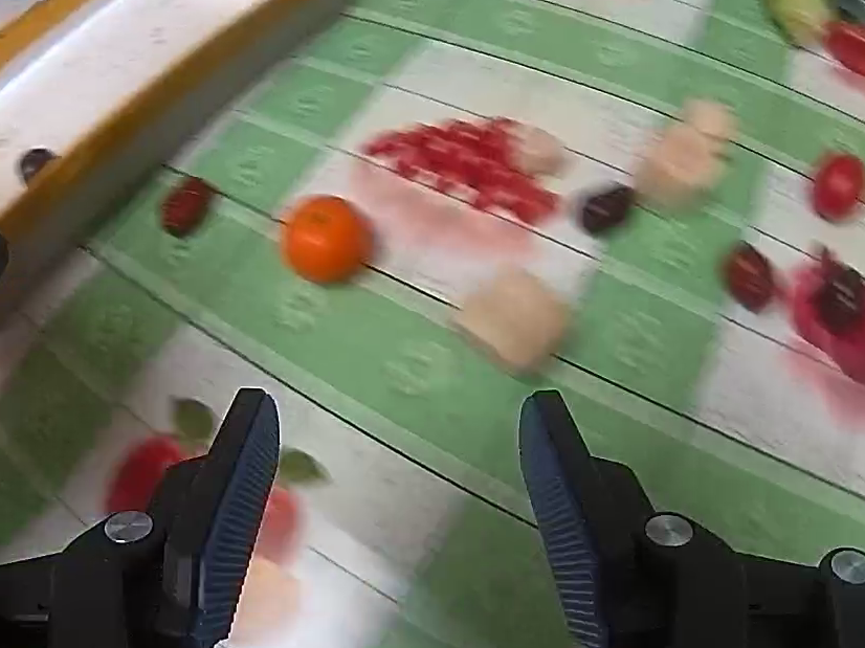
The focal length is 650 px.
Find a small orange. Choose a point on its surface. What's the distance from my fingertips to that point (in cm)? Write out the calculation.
Where the fingertips would meet: pixel (396, 416), depth ≈ 12.9 cm
Small orange: pixel (324, 237), depth ≈ 24.3 cm
Forward = object depth - fingertip depth = 24.3 - 12.9 = 11.4 cm
Right of the fingertips ≈ -2.6 cm
Down from the fingertips ≈ -3.7 cm
Distance = sqrt(forward^2 + right^2 + down^2) = sqrt(11.4^2 + (-2.6)^2 + (-3.7)^2) = 12.3 cm
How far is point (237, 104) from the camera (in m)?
0.333
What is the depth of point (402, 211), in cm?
27.7
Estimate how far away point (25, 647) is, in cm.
6.2
